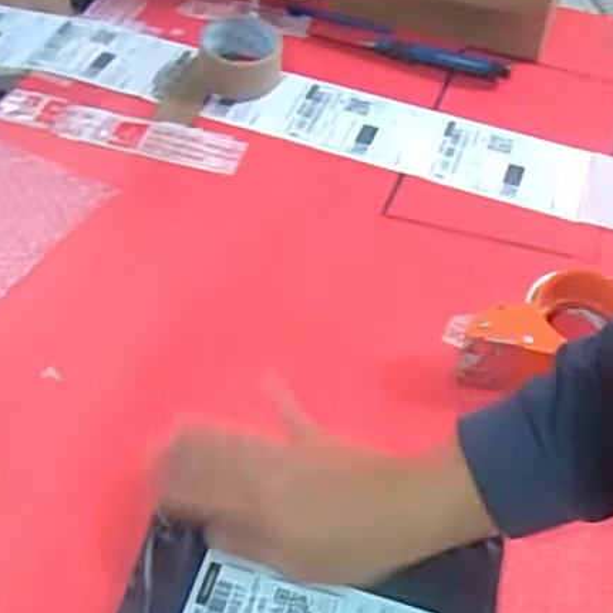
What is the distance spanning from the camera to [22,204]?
747mm

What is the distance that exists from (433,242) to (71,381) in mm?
326

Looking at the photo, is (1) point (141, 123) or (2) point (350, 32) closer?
(1) point (141, 123)

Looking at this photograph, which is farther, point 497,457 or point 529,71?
point 529,71

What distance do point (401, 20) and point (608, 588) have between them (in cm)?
63.1

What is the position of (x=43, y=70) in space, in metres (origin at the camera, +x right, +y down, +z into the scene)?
(-0.282, -0.256, 0.861)

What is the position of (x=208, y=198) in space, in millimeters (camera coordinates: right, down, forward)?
(-91, -103, 753)

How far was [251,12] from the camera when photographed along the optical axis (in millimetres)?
939

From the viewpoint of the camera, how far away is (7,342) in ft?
2.124

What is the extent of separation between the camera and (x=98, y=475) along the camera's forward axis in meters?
0.595

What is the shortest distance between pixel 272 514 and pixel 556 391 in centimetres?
18.0

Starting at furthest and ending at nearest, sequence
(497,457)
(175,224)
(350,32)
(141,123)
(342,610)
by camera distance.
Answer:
1. (350,32)
2. (141,123)
3. (175,224)
4. (342,610)
5. (497,457)

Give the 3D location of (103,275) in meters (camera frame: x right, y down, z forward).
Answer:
(-0.172, -0.029, 0.696)

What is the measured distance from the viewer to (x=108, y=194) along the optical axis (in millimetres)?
753

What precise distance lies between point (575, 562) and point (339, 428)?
18.6cm

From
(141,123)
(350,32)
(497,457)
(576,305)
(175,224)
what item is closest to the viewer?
(497,457)

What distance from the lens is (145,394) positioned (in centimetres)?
63.2

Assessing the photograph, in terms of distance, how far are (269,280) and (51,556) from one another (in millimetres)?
270

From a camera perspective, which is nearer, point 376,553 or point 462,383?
point 376,553

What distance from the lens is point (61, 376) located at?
637 mm

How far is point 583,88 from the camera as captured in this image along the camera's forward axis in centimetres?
86.0

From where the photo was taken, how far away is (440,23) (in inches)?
35.00

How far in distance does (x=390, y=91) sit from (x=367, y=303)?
0.935 ft
